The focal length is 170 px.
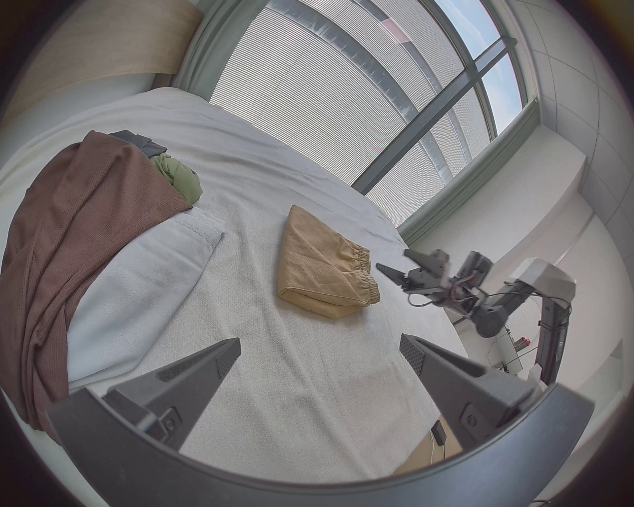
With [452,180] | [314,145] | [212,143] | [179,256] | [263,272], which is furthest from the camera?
[452,180]

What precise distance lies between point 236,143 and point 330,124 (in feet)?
2.850

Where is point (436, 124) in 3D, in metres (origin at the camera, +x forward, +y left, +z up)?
(1.042, -1.010, 1.087)

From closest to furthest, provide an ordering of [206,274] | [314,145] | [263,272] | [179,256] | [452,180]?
[179,256]
[206,274]
[263,272]
[314,145]
[452,180]

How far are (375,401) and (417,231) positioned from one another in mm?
1956

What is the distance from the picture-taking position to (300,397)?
0.189 m

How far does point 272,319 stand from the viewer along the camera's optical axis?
0.810ft

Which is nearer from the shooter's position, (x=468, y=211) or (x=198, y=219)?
(x=198, y=219)

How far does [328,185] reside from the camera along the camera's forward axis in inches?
35.43

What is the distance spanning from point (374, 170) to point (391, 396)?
1.543 m

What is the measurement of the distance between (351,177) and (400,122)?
2.125 ft

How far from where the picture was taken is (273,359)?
206mm

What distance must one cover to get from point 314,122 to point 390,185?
87.1 cm

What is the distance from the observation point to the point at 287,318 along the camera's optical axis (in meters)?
0.265

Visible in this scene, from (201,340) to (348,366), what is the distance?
0.791 feet

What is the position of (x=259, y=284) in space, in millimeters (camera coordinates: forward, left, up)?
(270, 94, -51)

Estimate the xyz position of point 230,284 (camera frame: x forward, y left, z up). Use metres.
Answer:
(0.238, 0.129, -0.047)

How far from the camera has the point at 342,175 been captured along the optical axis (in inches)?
56.18

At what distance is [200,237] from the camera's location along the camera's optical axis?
22.0 centimetres

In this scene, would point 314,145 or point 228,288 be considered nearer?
point 228,288

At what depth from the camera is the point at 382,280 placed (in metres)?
0.563

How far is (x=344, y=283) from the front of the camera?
0.338 m

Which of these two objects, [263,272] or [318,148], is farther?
[318,148]
